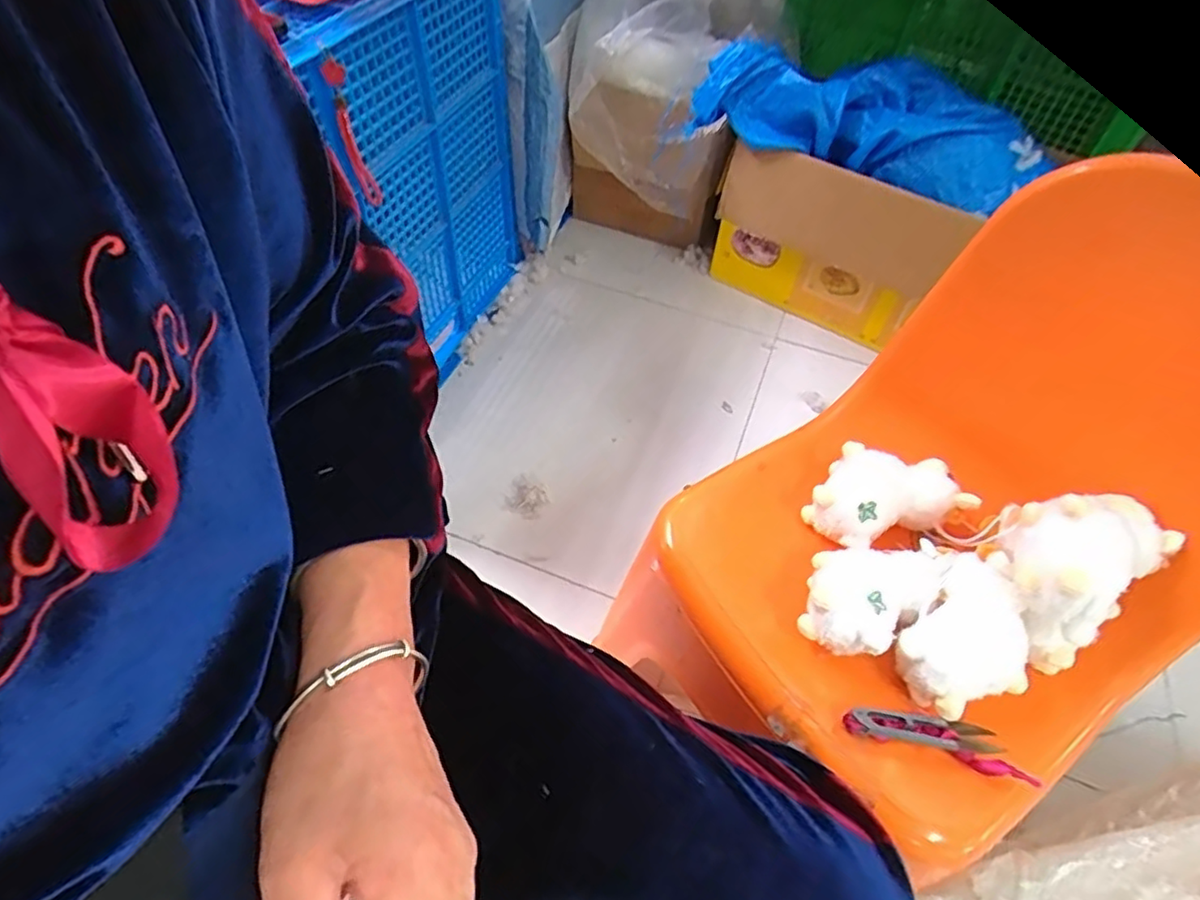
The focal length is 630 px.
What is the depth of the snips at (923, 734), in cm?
43.4
